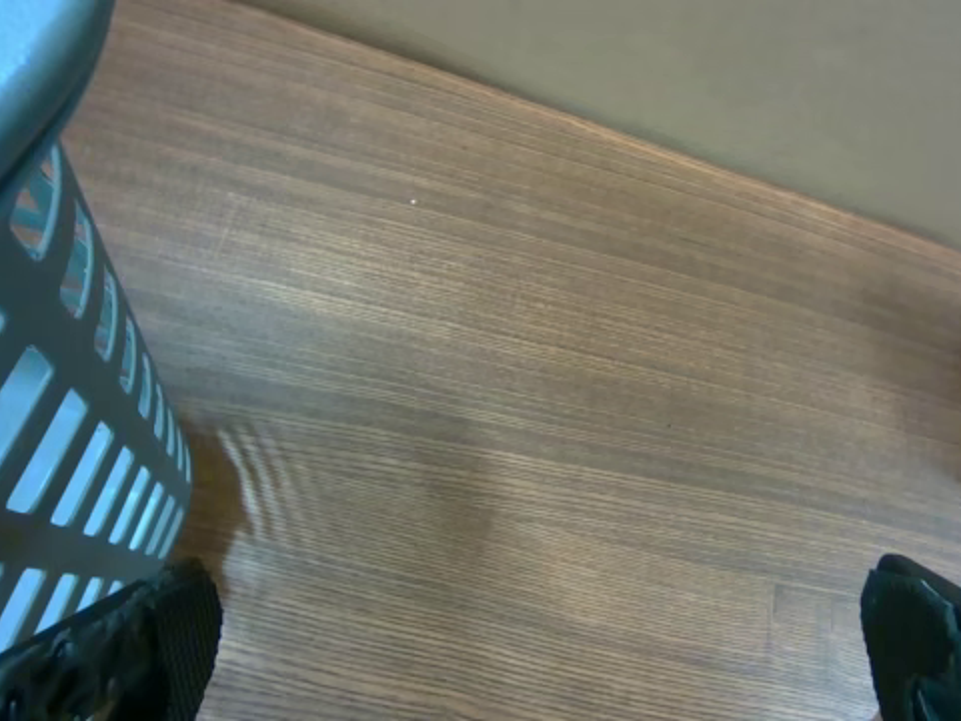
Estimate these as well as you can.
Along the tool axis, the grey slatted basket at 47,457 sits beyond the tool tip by 5 centimeters.
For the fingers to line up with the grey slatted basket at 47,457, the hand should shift 11 centimeters left.
